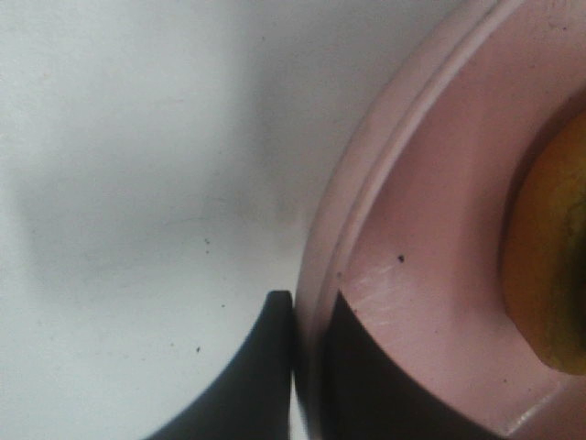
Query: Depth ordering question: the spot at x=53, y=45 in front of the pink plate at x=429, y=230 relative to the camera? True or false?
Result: True
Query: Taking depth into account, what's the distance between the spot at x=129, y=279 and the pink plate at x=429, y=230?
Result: 90 millimeters
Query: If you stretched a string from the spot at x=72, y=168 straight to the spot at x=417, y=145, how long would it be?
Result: 90 millimeters
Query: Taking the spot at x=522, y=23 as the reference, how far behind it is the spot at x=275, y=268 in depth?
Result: 27 millimeters
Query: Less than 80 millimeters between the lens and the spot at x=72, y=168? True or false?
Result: False
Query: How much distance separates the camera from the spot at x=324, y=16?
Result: 123 millimeters
